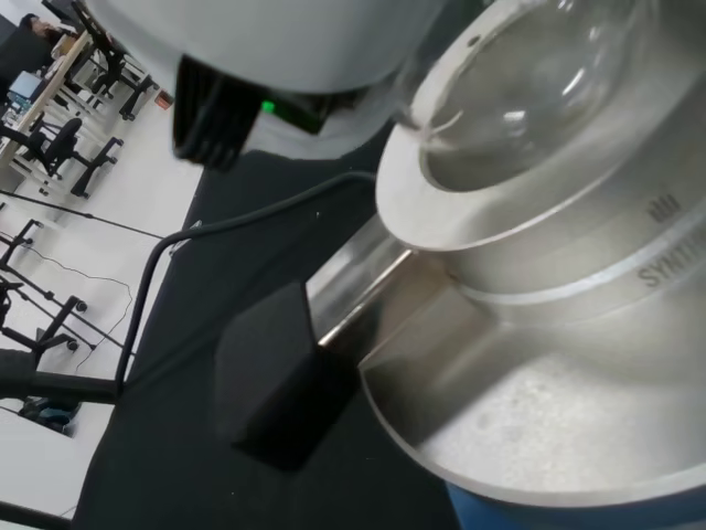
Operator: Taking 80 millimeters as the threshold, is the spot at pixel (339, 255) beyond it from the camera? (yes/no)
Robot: yes
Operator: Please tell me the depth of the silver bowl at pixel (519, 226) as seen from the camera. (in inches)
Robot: 4.3 inches
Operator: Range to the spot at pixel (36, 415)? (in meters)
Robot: 3.039 meters
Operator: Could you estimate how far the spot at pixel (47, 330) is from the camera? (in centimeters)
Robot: 361.6 centimeters
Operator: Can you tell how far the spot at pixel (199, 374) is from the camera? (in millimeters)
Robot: 464 millimeters
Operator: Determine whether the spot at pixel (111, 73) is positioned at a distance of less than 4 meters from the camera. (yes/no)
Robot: no
